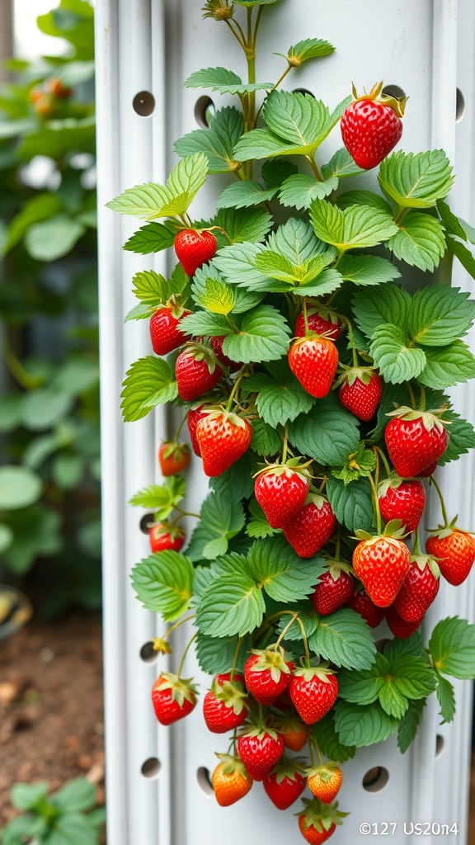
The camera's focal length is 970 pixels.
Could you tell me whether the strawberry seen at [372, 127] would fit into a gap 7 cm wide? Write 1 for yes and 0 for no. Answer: 1
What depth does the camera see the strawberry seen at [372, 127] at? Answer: Estimated at 45.5 cm.
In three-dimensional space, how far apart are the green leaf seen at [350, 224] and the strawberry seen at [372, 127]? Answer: They're about 4.7 cm apart.
